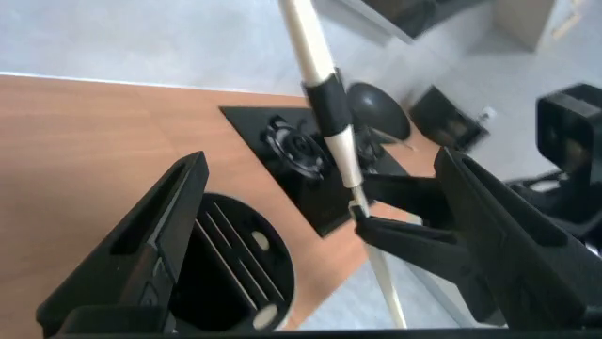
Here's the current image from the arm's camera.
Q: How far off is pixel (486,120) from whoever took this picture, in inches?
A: 80.1 in
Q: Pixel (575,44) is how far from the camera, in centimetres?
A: 176.5 cm
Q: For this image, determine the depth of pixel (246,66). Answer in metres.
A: 0.839 m
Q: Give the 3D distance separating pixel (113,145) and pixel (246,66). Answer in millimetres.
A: 440 mm
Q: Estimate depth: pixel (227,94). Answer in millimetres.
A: 848 mm
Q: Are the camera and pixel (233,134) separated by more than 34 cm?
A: yes
